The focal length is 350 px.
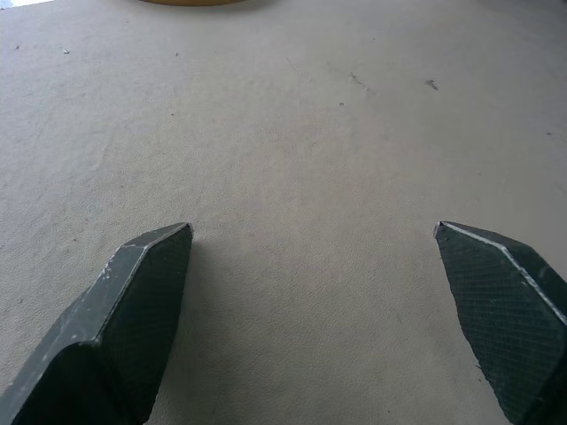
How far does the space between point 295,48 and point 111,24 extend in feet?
0.303

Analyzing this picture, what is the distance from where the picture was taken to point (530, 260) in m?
0.070

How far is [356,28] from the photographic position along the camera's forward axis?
20.2cm

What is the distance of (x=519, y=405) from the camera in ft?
0.221

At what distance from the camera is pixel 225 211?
11.3 cm

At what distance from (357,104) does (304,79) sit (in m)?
0.028

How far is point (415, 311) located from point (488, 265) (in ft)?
0.093

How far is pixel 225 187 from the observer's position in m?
0.119

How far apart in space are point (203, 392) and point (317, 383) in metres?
0.027

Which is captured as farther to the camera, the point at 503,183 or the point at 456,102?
the point at 456,102

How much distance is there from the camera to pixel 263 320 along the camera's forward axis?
0.093 meters

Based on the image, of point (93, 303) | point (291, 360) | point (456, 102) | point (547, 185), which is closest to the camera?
point (93, 303)

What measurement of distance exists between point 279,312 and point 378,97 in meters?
0.114

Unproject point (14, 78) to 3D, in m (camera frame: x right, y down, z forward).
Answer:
(-0.109, -0.055, 0.140)

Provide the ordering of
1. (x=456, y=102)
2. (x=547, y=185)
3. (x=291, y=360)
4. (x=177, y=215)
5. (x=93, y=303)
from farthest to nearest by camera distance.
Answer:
(x=456, y=102) → (x=547, y=185) → (x=177, y=215) → (x=291, y=360) → (x=93, y=303)

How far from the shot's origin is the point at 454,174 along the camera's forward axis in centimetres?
13.4

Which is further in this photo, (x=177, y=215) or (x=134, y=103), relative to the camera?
(x=134, y=103)

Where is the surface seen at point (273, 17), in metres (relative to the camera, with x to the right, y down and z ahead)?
(-0.006, -0.112, 0.197)

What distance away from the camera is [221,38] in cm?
17.6

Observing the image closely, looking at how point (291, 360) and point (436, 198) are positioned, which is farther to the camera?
point (436, 198)

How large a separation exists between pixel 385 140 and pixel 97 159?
0.110 m

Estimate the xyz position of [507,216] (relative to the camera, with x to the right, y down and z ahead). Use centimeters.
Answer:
(8.0, 0.1, 12.3)

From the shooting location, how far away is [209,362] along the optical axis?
0.086 meters
